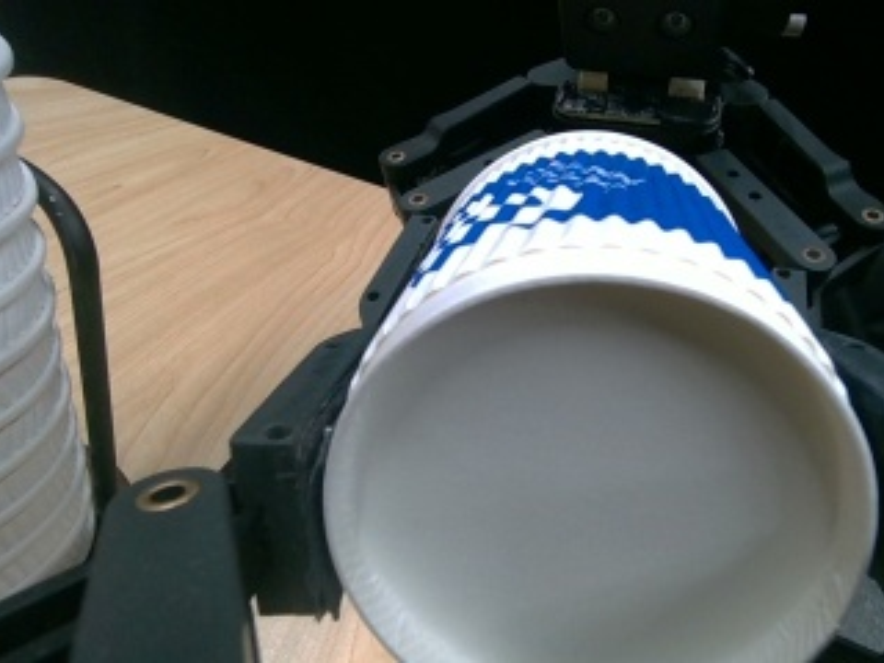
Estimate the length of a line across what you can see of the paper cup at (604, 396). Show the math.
True size ≈ 5.3 cm
Opposite edges: (349, 396), (846, 396)
Size in pixels = 846 − 349 = 497 px
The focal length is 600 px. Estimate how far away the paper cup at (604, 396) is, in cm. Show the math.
Distance from the camera = focal length × true size / size in pixels = 600 × 5.3 / 497 = 6.4 cm
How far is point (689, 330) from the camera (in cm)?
6.4
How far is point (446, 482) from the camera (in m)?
0.071
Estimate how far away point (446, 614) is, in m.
0.076
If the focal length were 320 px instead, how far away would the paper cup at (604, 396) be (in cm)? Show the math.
Distance from the camera = focal length × true size / size in pixels = 320 × 5.3 / 497 = 3.4 cm
